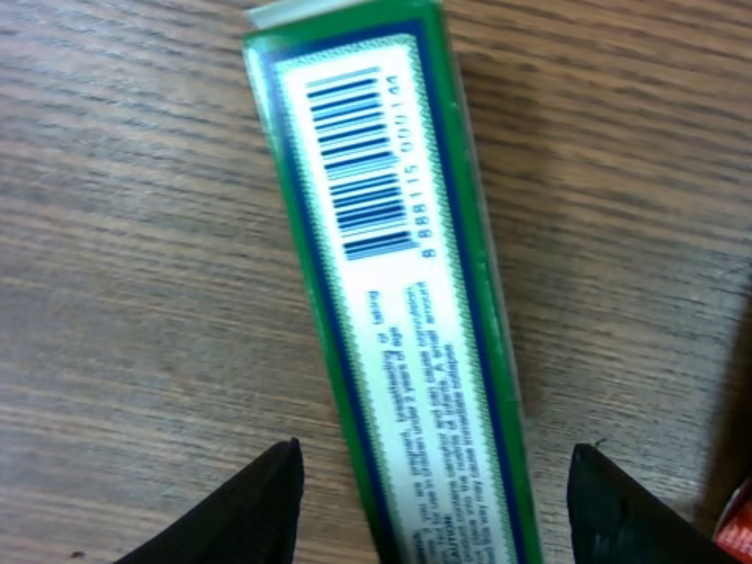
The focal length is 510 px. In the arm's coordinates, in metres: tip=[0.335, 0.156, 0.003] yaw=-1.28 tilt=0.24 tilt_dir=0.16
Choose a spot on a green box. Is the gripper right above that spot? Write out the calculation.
Green box: pixel (350, 57)
Where the gripper would land: (432, 467)
Gap right in the image ≈ -0.012 m
Gap up in the image ≈ 0.068 m
Image right, in the arm's axes = (cos(yaw), sin(yaw)) = (cos(-1.28), sin(-1.28)) = (0.287, -0.958)
Image up, in the arm's axes = (-sin(yaw), cos(yaw)) = (0.958, 0.287)
Move = gap right * image right + gap up * image up = -0.012 * (0.287, -0.958) + 0.068 * (0.958, 0.287) = (0.062, 0.031) m
Goal = tip + move = (0.335, 0.156) + (0.062, 0.031) = (0.397, 0.187) m
Length of the move = sqrt(0.062^2 + 0.031^2) = 0.069 m
Lined up (within 0.02 m)? 0.069 >= 0.02, so no
